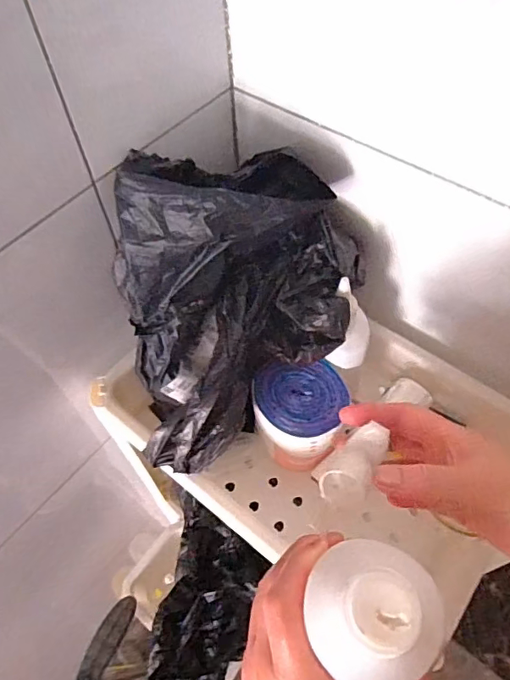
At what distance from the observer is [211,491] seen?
46.6 centimetres

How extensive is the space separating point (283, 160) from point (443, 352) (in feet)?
0.773

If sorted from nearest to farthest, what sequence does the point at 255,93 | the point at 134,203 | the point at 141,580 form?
the point at 134,203 → the point at 255,93 → the point at 141,580

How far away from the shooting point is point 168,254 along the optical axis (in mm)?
385

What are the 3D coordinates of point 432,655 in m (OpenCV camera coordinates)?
(0.083, 0.148, 0.239)

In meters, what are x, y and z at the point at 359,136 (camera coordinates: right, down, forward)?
(0.080, -0.156, 0.390)

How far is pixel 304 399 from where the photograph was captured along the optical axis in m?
0.439

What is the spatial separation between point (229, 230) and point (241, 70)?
0.488ft

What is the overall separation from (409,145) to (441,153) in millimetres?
24

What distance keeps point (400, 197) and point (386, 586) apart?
0.971ft

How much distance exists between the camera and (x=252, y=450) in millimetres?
494

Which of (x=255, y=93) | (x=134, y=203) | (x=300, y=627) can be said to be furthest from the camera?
(x=255, y=93)

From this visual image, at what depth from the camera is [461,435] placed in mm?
332

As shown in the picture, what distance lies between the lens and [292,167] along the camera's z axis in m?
0.413

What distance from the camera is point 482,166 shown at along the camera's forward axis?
34.1 cm

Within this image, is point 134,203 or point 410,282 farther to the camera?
point 410,282

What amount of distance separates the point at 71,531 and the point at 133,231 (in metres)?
0.535

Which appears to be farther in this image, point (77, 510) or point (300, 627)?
point (77, 510)

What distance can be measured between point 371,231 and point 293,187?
8.1cm

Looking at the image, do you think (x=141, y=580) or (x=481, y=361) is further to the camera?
(x=141, y=580)

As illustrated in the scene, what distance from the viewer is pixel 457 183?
360 mm

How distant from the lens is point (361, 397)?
1.698 ft

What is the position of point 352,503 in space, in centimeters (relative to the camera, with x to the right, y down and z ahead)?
(8.9, 14.9, 46.3)
